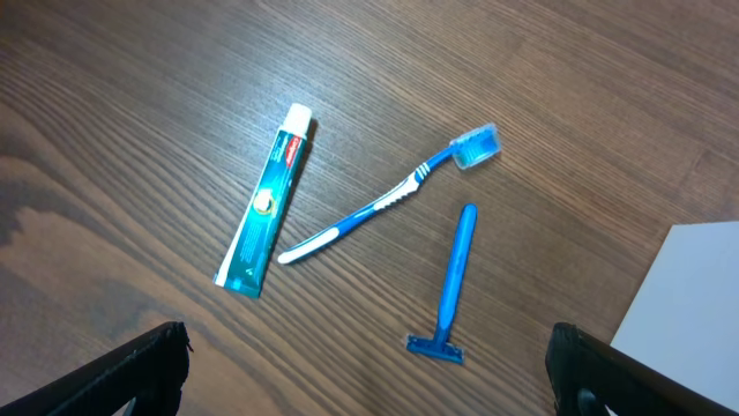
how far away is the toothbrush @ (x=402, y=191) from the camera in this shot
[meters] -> About 0.276 meters.
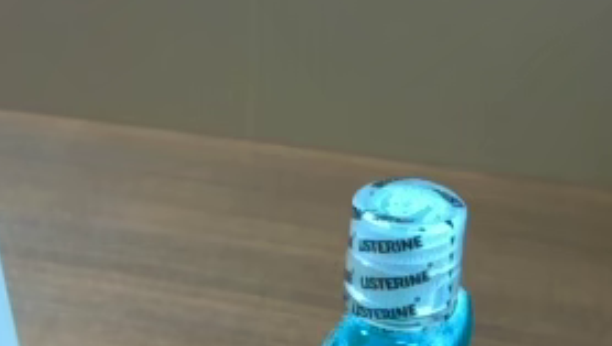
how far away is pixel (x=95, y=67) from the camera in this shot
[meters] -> About 0.674 meters.
